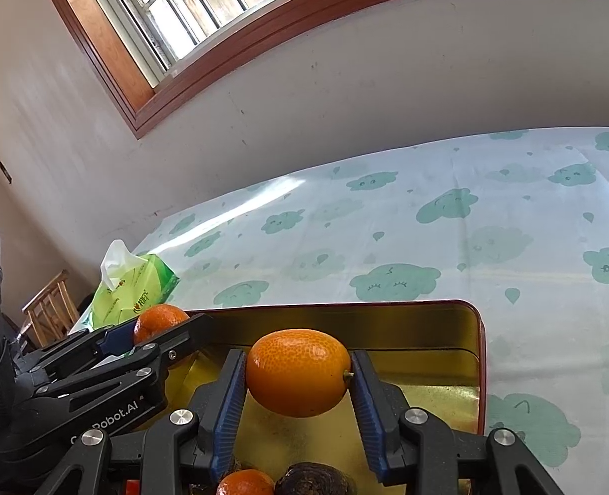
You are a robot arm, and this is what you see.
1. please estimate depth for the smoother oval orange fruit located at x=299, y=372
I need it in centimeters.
Close to 10.0 cm.
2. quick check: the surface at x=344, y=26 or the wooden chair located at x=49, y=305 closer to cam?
That's the surface at x=344, y=26.
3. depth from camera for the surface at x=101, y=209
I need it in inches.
The surface at x=101, y=209 sits about 44.7 in away.
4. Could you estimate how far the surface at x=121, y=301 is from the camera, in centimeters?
It's 33.0 cm away.
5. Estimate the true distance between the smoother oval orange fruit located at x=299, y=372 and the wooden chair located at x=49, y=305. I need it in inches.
About 56.2 in apart.
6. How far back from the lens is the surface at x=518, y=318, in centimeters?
About 15.6 cm.
